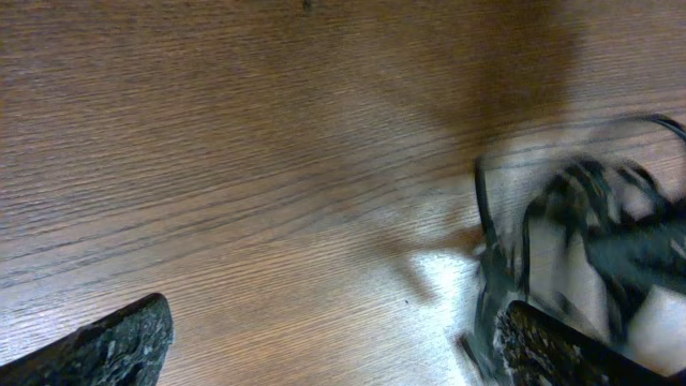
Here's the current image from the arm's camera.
closer: the spot at pixel (455, 228) or the spot at pixel (370, 130) = the spot at pixel (370, 130)
the spot at pixel (77, 326) vs the spot at pixel (494, 316) farther = the spot at pixel (494, 316)
the spot at pixel (374, 353) range from camera = 228 millimeters
the spot at pixel (314, 154) depth value = 168 millimeters
the spot at pixel (660, 129) camera range = 244 millimeters
